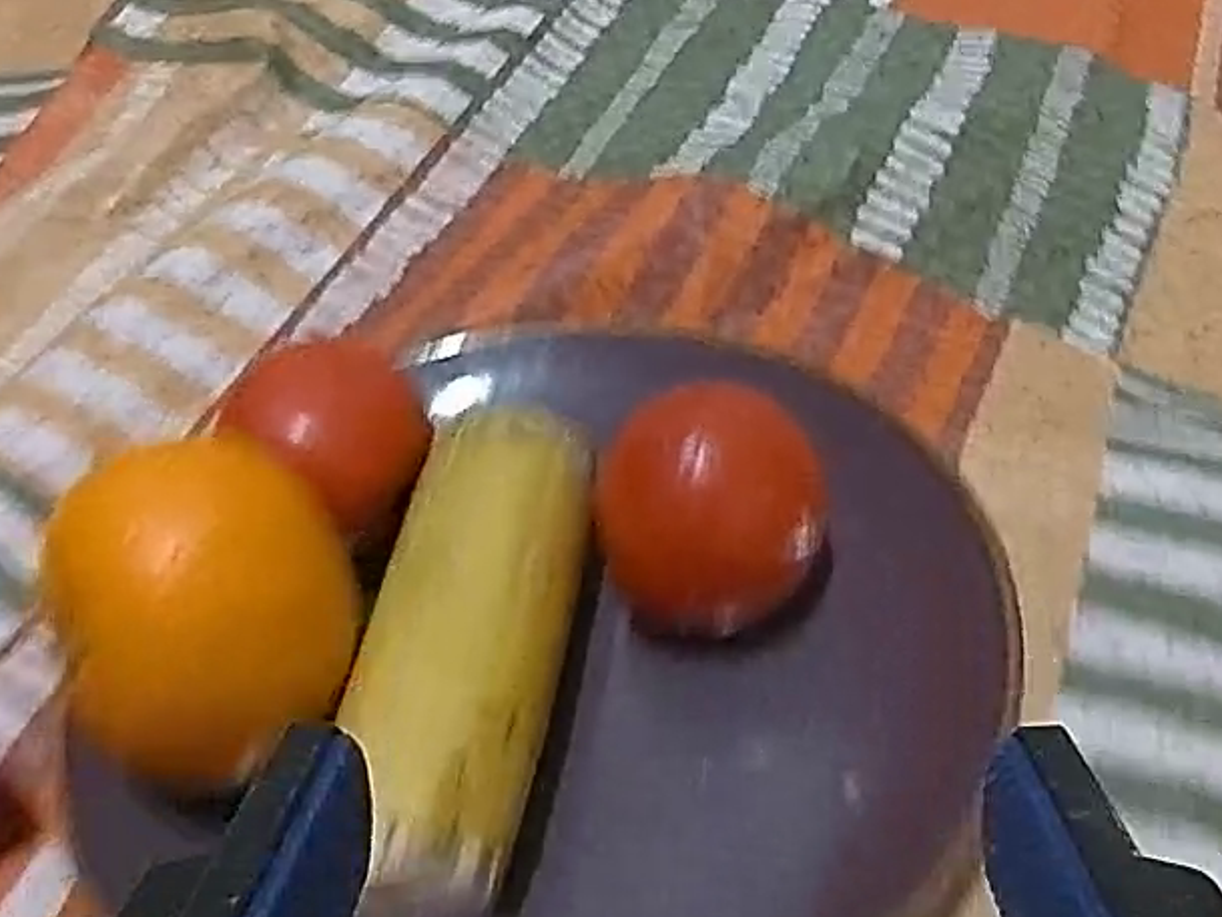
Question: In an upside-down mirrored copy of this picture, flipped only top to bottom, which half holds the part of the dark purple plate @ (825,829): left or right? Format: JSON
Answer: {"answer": "right"}

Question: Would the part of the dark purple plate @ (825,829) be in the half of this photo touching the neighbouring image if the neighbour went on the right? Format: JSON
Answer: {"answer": "yes"}

